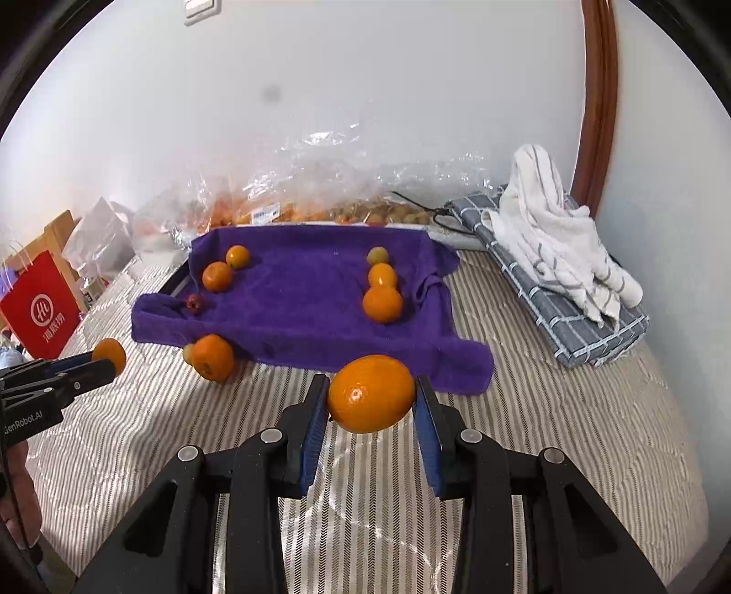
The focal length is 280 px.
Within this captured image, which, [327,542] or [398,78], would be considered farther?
[398,78]

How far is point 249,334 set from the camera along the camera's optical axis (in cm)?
22.9

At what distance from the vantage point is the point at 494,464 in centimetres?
6.3

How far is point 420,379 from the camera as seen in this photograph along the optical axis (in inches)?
4.35

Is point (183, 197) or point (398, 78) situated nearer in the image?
point (398, 78)

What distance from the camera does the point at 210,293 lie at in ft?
1.036

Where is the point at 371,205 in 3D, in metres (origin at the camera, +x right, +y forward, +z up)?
(0.000, 0.426, 0.168)

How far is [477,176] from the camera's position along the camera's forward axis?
36.5 cm

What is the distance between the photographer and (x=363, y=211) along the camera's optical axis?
1.400 ft

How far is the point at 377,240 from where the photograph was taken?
0.367 m

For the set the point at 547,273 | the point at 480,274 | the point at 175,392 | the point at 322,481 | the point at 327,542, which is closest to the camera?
the point at 327,542

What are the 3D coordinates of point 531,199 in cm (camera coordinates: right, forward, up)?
(20.5, 29.7, 14.3)

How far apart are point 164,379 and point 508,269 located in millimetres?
405

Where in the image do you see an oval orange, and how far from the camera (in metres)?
(371, 394), 0.100 metres

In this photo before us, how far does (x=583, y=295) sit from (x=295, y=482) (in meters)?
0.320

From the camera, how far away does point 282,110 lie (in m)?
0.399

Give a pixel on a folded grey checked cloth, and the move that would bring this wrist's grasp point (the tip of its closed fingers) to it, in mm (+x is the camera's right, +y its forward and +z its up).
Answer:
(562, 315), offset (204, 121, 31)

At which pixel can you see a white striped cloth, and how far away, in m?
(562, 247), 0.263 m

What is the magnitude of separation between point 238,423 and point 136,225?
468 mm

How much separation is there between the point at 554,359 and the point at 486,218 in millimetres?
209
